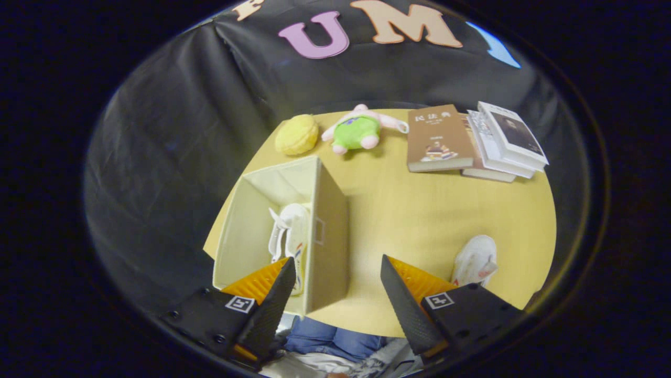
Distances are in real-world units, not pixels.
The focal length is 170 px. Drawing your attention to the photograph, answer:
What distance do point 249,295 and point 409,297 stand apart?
9.4 centimetres

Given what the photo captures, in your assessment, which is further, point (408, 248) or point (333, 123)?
point (333, 123)

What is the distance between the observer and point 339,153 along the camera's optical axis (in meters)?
0.46

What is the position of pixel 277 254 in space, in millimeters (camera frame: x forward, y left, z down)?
(340, 138, 149)

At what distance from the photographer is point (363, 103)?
29.34 inches

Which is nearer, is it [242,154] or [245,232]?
[245,232]

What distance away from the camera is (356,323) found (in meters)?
0.25

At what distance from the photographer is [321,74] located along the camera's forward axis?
2.053ft

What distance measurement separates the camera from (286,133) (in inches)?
20.49

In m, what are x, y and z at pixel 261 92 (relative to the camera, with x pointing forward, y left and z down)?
(0.738, 0.455, -0.683)

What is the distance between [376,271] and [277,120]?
3.527ft

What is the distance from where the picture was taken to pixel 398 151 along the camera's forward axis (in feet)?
1.48

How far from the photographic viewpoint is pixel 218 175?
2.324ft

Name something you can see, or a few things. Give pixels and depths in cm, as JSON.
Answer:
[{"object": "yellow plush ball", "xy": [296, 135], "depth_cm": 51.0}, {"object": "yellow table", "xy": [419, 210], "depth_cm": 34.6}, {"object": "open beige storage box", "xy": [330, 231], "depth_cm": 26.7}]

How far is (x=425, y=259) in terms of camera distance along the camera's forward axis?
0.29 m

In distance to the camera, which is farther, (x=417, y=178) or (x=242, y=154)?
(x=242, y=154)

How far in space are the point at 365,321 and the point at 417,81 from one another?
94.5cm

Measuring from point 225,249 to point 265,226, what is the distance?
12.7 centimetres
